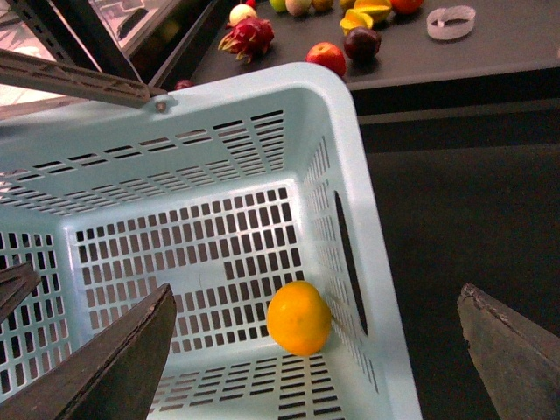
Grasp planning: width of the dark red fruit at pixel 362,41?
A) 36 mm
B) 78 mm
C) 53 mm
B

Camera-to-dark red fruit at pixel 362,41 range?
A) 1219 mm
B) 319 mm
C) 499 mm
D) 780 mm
D

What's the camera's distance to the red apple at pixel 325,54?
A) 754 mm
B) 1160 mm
A

